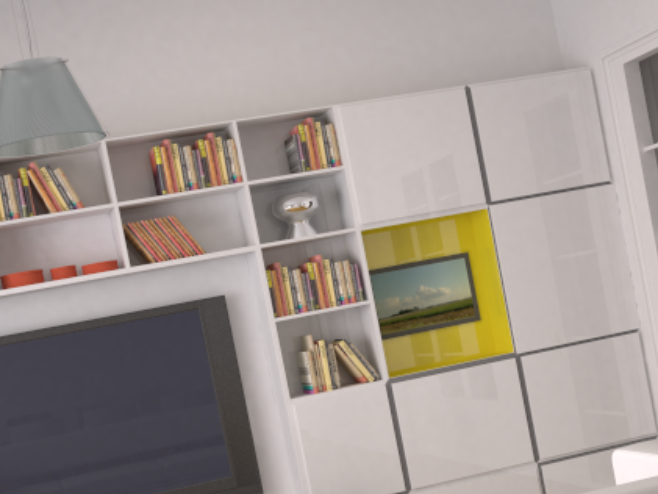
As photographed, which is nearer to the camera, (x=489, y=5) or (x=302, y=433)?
(x=302, y=433)

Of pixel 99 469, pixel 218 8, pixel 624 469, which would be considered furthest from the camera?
pixel 218 8

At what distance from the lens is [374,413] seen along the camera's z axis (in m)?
7.22

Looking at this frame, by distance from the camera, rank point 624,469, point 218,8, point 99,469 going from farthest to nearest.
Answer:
point 218,8, point 99,469, point 624,469

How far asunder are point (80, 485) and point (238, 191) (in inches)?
68.2

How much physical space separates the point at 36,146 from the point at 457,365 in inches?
109

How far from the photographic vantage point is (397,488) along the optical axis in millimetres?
7216

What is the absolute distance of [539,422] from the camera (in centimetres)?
743

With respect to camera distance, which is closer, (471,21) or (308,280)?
(308,280)

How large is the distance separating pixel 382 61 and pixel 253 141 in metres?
0.89

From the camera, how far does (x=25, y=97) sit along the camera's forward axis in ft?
17.0

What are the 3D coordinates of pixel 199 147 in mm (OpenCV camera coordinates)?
(-661, -503, 7210)

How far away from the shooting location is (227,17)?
25.0 feet

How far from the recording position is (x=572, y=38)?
309 inches

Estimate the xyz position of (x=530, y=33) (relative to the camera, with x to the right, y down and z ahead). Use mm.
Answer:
(1159, -1219, 8020)

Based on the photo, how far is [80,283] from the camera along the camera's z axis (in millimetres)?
7153

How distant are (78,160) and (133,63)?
615 millimetres

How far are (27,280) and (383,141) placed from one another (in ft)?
6.44

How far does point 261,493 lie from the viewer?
7282 millimetres

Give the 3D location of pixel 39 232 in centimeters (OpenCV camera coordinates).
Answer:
(-148, -7, 721)

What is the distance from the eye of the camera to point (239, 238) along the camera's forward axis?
7446 millimetres

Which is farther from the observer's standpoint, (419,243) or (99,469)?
(419,243)

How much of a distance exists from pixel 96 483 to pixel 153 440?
0.37 m
